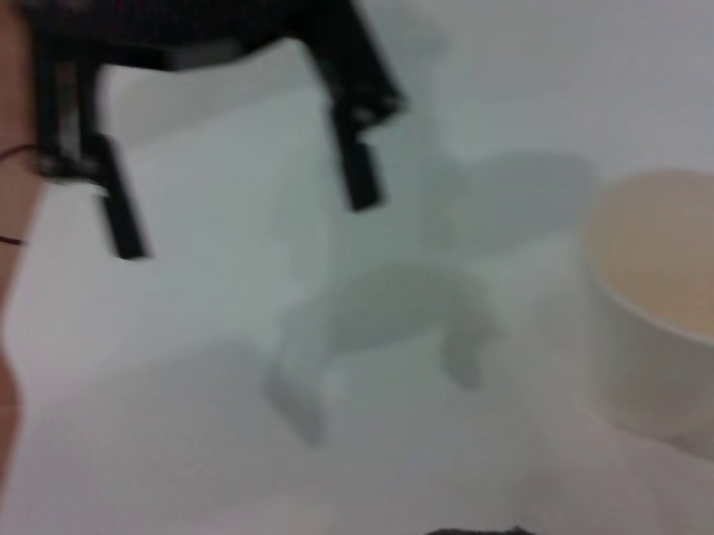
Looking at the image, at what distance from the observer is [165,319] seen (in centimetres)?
33.3

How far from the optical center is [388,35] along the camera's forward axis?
46.6 cm

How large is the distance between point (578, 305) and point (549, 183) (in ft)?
0.267

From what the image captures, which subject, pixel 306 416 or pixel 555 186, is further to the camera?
pixel 555 186

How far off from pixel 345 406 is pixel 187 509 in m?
0.076

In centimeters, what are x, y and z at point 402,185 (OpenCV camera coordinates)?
(2.1, -4.7, 37.7)

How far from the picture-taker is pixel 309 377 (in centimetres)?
30.6

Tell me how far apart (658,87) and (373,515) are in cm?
30.8

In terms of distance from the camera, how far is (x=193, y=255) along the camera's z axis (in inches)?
14.03

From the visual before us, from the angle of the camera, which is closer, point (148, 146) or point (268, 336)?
point (268, 336)

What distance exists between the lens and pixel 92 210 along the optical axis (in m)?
0.383

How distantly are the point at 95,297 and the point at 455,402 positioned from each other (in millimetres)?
188

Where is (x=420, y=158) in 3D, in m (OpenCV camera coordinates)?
(0.032, -0.064, 0.389)

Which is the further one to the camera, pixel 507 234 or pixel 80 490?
pixel 507 234

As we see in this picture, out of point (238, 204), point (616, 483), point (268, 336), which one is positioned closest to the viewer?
point (616, 483)

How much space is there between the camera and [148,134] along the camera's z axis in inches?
16.52

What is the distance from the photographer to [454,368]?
304 millimetres

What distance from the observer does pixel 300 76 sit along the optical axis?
44.4 centimetres

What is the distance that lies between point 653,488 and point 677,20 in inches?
12.91

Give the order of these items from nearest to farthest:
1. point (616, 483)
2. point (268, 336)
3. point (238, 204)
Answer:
point (616, 483) → point (268, 336) → point (238, 204)

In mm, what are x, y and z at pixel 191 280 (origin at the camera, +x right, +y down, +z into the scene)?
(-89, 6, 346)

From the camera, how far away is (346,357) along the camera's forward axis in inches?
12.27

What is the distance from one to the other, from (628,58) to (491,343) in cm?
23.4
